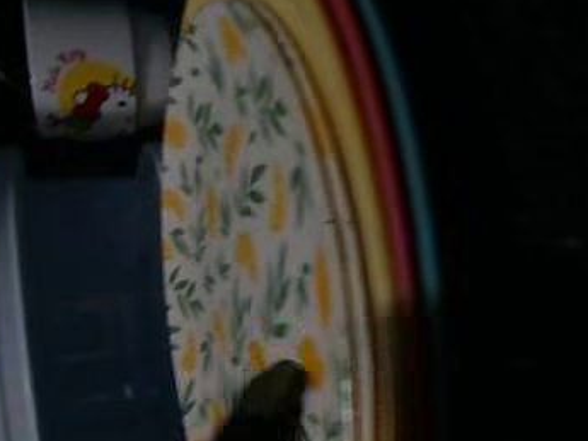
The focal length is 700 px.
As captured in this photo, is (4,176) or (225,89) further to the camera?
(4,176)

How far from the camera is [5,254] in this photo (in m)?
0.35

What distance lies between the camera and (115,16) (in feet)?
1.40

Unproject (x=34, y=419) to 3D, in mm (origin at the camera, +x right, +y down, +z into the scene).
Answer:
(-125, 97, 341)

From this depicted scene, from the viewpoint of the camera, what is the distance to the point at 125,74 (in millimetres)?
434

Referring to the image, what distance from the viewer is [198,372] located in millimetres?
240

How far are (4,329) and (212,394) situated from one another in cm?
16.1

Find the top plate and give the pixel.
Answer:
(261,223)

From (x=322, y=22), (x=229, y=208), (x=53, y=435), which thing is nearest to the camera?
(x=322, y=22)

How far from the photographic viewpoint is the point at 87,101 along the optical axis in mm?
435

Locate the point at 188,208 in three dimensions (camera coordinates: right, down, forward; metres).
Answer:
(-0.035, -0.004, 0.237)

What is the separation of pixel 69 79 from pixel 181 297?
0.23 metres

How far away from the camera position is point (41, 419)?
0.34 m

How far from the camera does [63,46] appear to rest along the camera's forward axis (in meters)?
0.42

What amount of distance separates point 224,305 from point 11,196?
0.20 metres

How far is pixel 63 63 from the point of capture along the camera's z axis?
423mm

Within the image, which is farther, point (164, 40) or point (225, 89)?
point (164, 40)

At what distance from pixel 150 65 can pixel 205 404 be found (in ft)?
0.85
